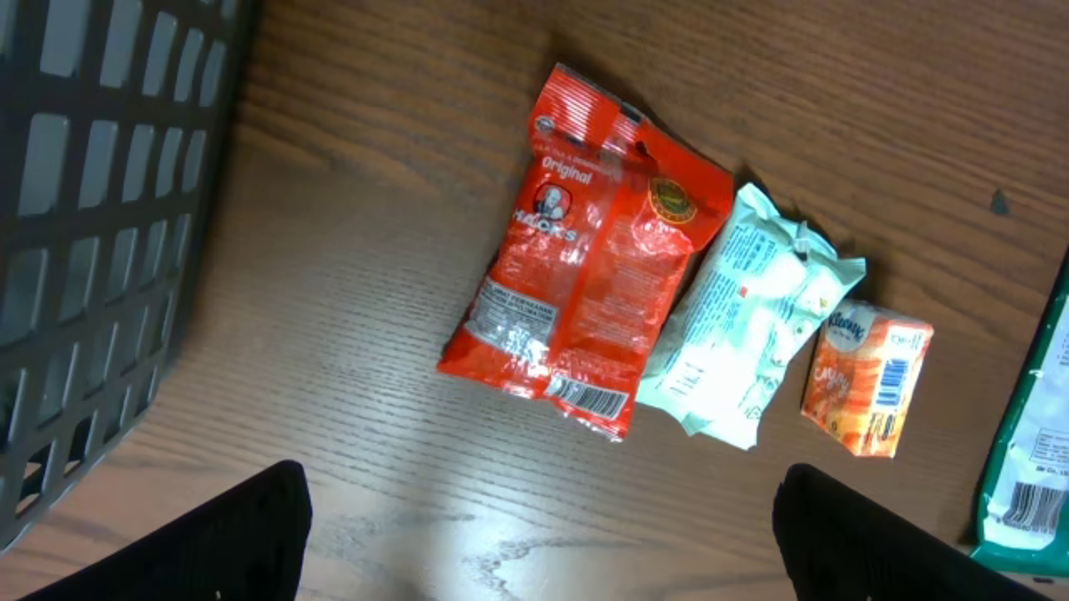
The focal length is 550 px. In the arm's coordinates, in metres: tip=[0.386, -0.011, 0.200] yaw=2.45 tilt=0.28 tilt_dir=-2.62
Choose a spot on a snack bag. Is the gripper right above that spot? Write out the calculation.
Snack bag: pixel (625, 199)
Spot straight below the gripper: (499, 301)
Error right in the image ≈ 0.060 m
Error up in the image ≈ 0.050 m
Image right, in the arm's axes = (cos(yaw), sin(yaw)) = (cos(2.45), sin(2.45)) = (-0.770, 0.638)
Image up, in the arm's axes = (-sin(yaw), cos(yaw)) = (-0.638, -0.770)
Move = error right · image right + error up · image up = 0.060 · (-0.770, 0.638) + 0.050 · (-0.638, -0.770) = (-0.078, 0.000) m
Target = tip + move = (0.386, -0.011) + (-0.078, 0.000) = (0.308, -0.011) m
Distance to move = √((-0.078)² + 0.000²) = 0.078 m
Lined up (within 0.02 m)? 0.078 ≥ 0.02, so no
